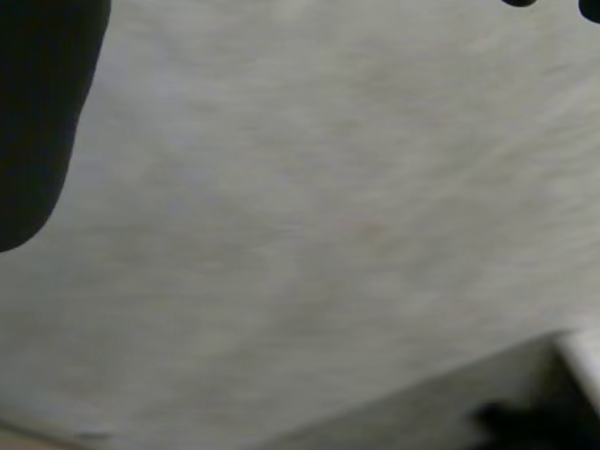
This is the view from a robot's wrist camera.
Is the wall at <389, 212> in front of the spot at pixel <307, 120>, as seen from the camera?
Nope.
